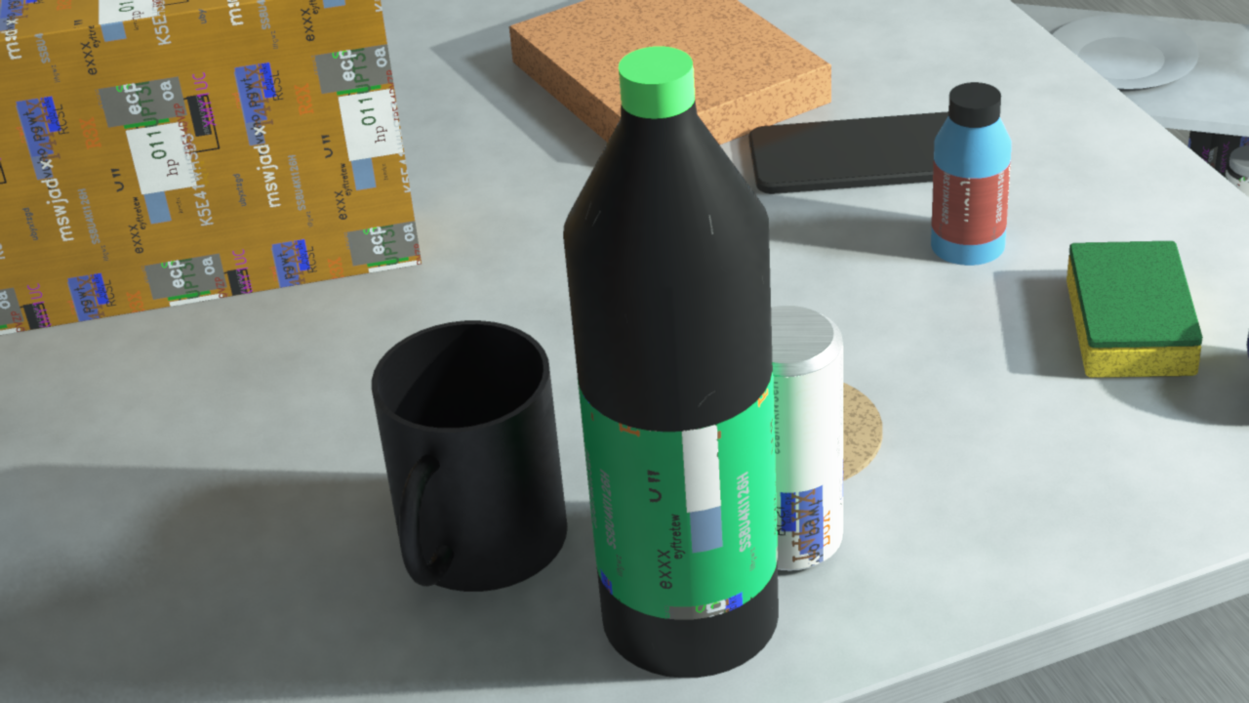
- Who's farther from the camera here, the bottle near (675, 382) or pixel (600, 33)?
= pixel (600, 33)
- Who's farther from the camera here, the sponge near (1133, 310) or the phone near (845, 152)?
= phone
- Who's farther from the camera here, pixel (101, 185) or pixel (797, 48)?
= pixel (797, 48)
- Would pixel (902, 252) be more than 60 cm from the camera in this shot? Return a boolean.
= true
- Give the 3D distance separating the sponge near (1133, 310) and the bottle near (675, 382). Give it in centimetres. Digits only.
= 38
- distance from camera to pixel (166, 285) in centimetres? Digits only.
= 122
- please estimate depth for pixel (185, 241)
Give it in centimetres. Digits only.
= 120
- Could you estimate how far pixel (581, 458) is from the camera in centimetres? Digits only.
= 109
